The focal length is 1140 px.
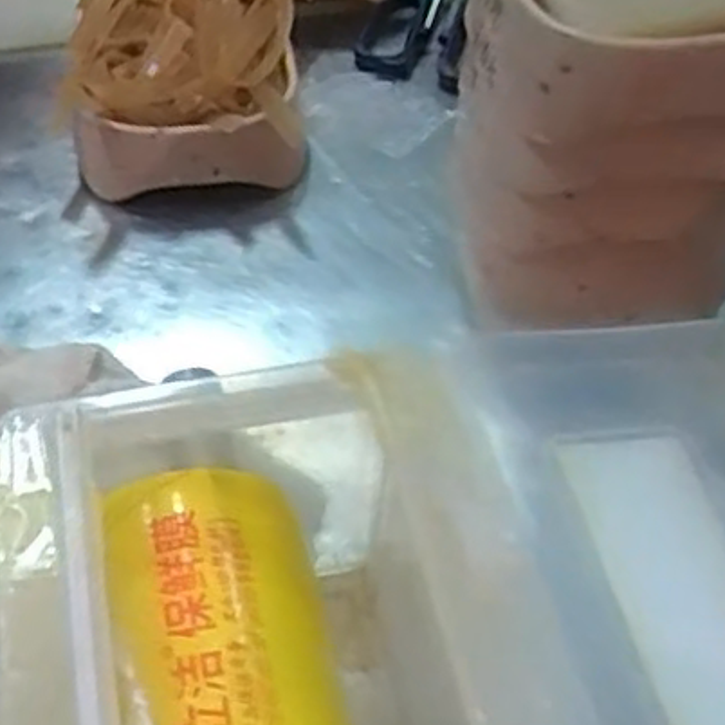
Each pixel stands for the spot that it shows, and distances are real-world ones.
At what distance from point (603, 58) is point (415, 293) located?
175mm

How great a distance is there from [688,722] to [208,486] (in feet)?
0.552

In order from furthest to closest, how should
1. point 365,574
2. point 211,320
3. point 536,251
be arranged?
point 211,320
point 536,251
point 365,574

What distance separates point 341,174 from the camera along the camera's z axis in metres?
0.632

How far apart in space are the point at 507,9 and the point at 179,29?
0.658 ft

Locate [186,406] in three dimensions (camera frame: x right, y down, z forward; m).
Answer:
(-0.057, 0.014, 0.363)

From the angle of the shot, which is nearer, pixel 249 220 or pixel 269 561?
pixel 269 561

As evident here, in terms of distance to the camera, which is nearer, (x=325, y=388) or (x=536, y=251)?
(x=325, y=388)

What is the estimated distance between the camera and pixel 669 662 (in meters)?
0.316

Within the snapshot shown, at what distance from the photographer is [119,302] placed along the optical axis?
55.9 cm

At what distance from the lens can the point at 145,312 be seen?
55.0 cm

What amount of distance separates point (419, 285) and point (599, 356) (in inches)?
7.55

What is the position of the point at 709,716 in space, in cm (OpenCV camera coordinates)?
(9.3, 9.5, 30.8)

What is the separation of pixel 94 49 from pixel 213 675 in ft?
1.310

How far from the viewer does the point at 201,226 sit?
1.947 feet

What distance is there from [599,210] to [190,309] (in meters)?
0.202

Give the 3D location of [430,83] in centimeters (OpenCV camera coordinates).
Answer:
(4.0, -16.7, 68.2)

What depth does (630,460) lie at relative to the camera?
357mm

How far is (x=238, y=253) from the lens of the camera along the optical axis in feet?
1.919

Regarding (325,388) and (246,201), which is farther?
(246,201)

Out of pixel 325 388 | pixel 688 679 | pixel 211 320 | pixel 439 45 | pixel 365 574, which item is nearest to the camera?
pixel 688 679

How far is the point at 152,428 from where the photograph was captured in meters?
0.366

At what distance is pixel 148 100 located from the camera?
57.0 cm
